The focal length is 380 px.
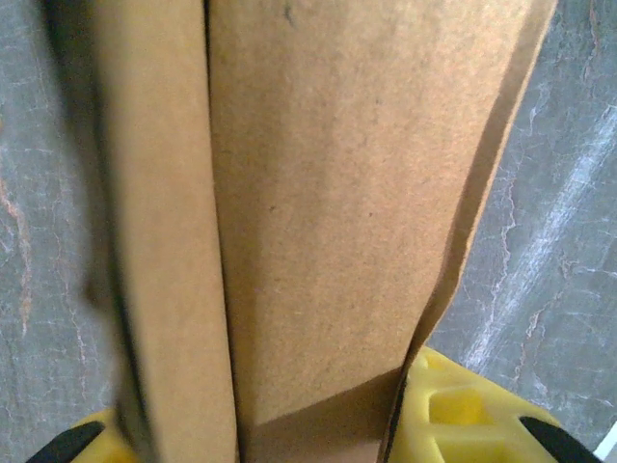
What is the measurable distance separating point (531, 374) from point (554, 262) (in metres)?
0.07

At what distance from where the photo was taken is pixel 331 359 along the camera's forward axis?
0.07 m

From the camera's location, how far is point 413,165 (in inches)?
2.17

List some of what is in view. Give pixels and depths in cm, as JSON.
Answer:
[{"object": "paper box", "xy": [317, 192], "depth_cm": 5.4}]

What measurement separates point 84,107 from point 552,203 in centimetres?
30.1

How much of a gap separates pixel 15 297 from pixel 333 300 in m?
0.32

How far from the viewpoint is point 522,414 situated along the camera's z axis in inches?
2.36

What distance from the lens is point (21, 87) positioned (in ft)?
0.86

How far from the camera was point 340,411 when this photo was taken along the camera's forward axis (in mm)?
76

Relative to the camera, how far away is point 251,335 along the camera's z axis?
0.06m

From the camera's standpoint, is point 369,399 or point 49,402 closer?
point 369,399

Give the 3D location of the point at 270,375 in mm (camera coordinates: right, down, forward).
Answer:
(-6, 26, 68)

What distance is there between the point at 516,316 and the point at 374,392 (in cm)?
18.8

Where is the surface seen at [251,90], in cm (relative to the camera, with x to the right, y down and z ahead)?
(-0.7, -1.8, 4.7)

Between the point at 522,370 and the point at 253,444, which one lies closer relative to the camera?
the point at 253,444

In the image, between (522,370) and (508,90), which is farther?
(522,370)

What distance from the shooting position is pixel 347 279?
0.201ft

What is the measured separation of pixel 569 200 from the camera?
0.21 m
